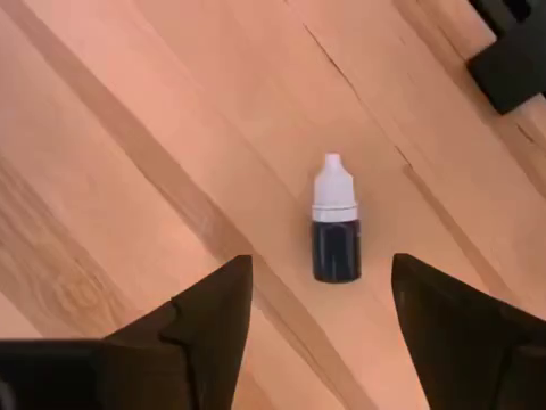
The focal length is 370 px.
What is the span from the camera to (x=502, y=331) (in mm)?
59

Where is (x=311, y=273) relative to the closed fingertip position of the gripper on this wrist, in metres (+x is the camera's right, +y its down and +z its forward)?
(0.001, 0.009, 0.048)

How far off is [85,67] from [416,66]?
0.444 ft

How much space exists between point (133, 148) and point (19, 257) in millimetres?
75

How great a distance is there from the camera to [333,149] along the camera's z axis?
5.85 inches

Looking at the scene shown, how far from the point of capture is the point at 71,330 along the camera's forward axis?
0.570 feet

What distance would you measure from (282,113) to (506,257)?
0.11 meters

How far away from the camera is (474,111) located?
14.0 centimetres

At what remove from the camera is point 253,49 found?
0.15 m

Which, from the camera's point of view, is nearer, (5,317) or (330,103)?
(330,103)

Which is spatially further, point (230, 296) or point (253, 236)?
point (253, 236)

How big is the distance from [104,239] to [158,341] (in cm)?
11.9

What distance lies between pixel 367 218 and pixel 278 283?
0.155 ft

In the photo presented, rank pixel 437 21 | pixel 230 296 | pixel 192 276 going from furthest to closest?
pixel 192 276 > pixel 437 21 > pixel 230 296

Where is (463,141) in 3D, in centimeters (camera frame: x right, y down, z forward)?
(7.6, -2.5, 14.2)

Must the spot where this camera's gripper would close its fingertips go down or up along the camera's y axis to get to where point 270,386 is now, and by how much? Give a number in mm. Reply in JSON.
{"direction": "down", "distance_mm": 62}

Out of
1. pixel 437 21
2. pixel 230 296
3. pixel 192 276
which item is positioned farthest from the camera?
pixel 192 276

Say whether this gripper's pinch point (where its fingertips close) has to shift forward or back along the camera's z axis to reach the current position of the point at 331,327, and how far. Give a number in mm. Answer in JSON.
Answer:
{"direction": "forward", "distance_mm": 50}

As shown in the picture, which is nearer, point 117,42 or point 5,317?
point 117,42

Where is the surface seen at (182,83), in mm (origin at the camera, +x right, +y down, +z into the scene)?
(-37, -50, 153)

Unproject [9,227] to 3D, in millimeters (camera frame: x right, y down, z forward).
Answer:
(-119, 10, 171)

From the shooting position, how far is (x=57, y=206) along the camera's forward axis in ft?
0.55

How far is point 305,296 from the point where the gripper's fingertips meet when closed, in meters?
0.05

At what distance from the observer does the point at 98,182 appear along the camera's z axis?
6.42 inches

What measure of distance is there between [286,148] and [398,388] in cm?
11.6

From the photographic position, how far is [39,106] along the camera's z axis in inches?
6.38

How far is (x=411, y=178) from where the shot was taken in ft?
0.48
